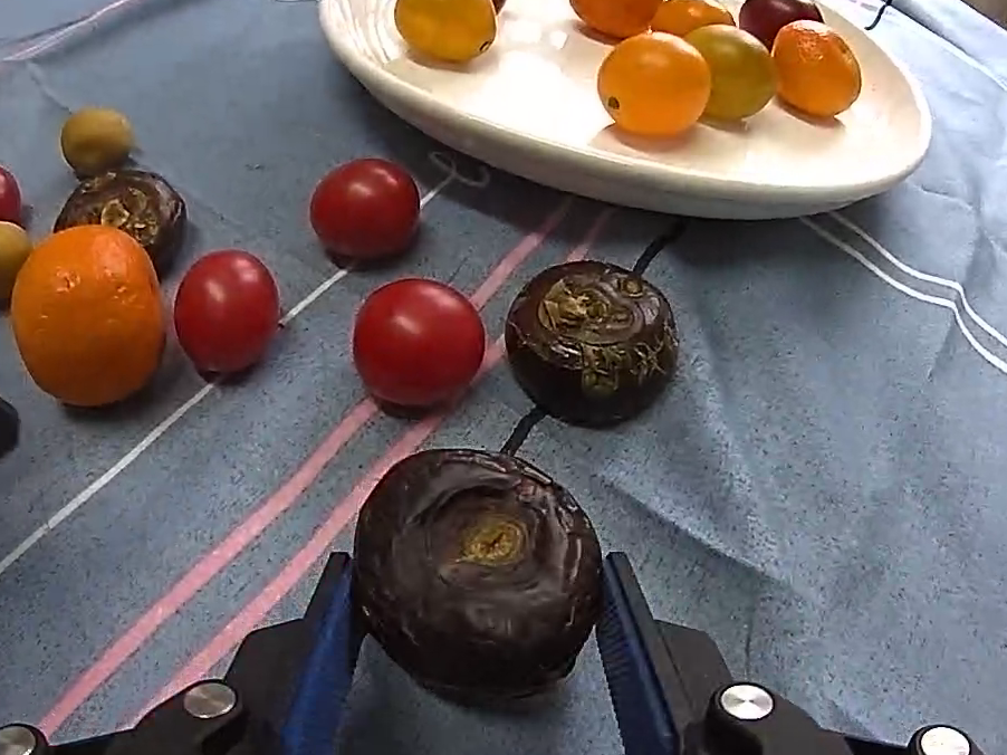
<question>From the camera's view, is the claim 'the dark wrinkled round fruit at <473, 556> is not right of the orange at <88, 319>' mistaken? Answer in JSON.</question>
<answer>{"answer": "yes"}</answer>
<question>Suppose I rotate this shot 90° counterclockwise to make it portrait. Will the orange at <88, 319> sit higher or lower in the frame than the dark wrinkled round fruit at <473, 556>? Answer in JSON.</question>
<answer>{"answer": "lower"}</answer>
